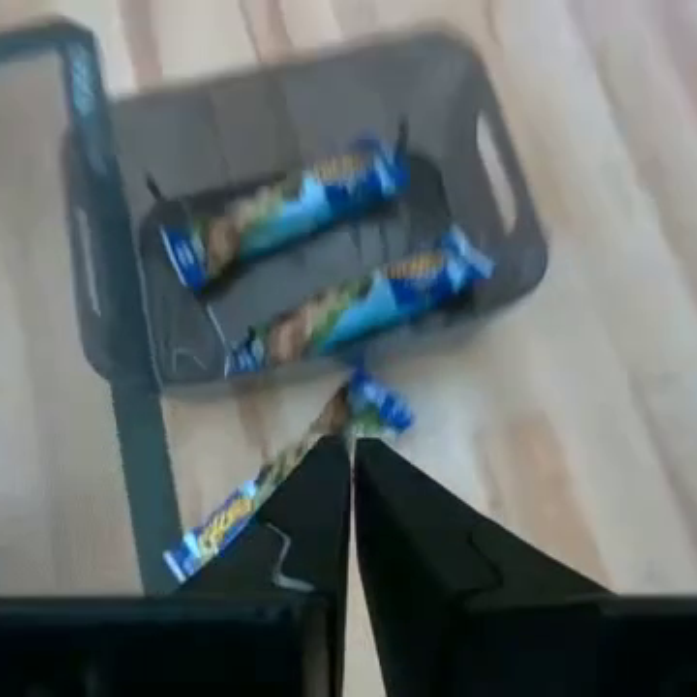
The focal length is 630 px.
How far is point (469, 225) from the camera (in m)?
0.329
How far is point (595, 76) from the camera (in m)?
0.362
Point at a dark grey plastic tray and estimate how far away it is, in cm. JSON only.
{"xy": [206, 136], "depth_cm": 34.0}
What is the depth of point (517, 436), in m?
0.314
